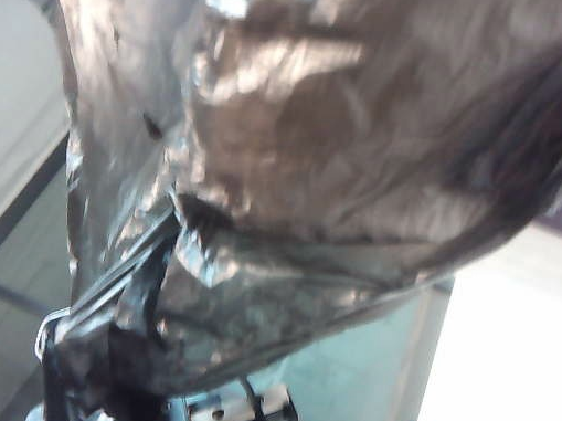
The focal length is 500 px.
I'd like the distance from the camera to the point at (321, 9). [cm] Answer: 10.1
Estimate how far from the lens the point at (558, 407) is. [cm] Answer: 38.6
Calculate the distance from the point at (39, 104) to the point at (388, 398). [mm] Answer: 2410
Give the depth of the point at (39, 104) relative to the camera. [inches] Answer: 105.2
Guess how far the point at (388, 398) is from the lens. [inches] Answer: 106.3
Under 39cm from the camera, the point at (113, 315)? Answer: Yes.
